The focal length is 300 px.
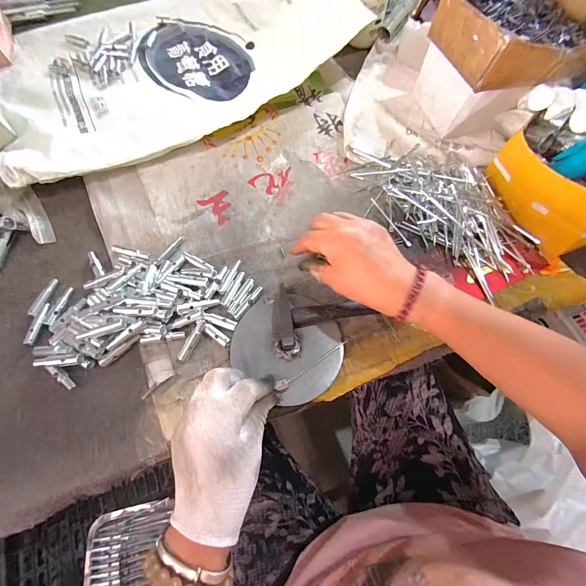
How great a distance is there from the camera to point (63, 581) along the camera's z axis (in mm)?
542

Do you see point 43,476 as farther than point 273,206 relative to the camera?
No

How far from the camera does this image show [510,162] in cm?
38.9

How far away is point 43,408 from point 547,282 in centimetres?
61.5

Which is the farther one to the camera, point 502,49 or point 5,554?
point 5,554

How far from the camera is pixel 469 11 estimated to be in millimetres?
372

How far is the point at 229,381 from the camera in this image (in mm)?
289

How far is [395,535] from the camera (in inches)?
13.15

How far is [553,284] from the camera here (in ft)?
1.25

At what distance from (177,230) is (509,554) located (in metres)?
0.50

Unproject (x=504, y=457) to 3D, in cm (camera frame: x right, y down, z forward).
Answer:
(42.1, 32.8, 59.5)

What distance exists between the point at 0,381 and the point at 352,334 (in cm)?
40.5

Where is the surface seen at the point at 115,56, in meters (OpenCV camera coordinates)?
(-0.334, -0.446, 0.563)

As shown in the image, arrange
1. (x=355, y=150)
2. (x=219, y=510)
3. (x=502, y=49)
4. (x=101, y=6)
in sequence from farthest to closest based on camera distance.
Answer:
1. (x=101, y=6)
2. (x=355, y=150)
3. (x=502, y=49)
4. (x=219, y=510)

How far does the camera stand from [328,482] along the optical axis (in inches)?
31.19

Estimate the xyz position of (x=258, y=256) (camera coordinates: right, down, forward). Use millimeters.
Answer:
(-47, -50, 405)

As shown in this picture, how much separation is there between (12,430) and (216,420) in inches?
9.68

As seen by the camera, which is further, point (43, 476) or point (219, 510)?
point (43, 476)

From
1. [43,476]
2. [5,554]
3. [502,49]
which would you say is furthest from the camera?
[5,554]

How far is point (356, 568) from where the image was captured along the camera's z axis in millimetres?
318

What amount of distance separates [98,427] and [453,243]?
47.8cm

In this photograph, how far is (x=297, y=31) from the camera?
552mm

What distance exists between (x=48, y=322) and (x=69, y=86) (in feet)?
1.45
